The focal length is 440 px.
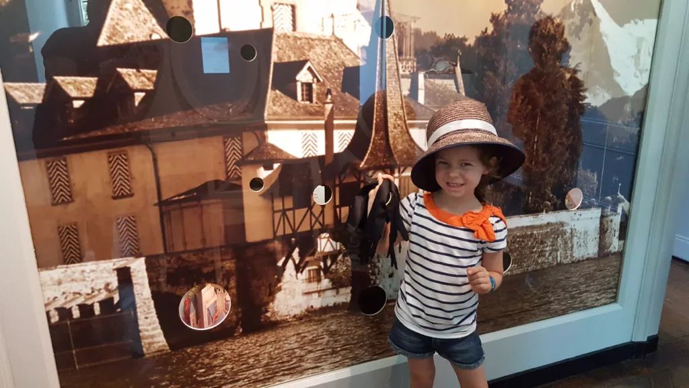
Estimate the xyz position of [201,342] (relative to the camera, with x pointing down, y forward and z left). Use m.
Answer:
(0.35, 1.03, 0.34)

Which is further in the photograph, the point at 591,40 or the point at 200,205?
the point at 591,40

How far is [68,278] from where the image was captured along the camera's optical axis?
902 millimetres

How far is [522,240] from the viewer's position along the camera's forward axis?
128cm

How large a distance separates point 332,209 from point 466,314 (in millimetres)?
387

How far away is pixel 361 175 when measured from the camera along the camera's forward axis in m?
1.07

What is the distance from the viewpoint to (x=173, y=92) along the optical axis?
88cm

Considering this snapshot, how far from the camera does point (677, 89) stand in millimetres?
1285

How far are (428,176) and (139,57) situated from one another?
629mm

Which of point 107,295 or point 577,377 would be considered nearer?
point 107,295

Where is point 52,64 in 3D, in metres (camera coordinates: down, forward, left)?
(-0.24, 0.80, 0.54)

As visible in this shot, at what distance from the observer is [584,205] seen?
1.33 m

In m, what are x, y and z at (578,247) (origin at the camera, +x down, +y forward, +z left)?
(0.17, 1.36, -0.73)

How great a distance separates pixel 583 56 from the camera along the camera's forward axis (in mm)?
1193

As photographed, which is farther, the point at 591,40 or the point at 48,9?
the point at 591,40

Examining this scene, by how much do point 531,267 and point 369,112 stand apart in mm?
712

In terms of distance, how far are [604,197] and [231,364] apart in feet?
3.89

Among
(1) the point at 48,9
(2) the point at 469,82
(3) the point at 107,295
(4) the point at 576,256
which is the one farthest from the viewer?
(4) the point at 576,256

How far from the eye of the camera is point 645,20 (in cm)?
124

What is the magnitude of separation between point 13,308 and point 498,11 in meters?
1.26

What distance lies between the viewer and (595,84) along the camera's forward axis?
1.23m

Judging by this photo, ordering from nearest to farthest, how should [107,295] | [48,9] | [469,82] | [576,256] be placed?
[48,9] → [107,295] → [469,82] → [576,256]

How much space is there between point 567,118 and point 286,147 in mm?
799
